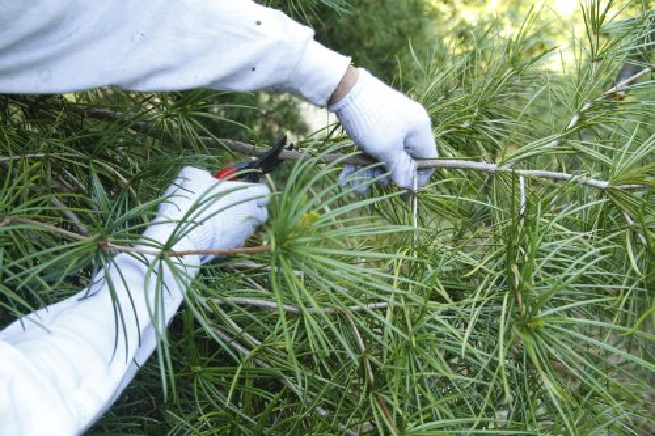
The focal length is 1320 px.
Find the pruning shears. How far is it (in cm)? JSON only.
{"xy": [254, 165], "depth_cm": 135.3}
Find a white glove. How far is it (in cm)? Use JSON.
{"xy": [207, 214], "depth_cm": 135.1}
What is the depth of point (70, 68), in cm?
127.6
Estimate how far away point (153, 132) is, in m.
1.580
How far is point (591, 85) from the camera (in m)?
1.456
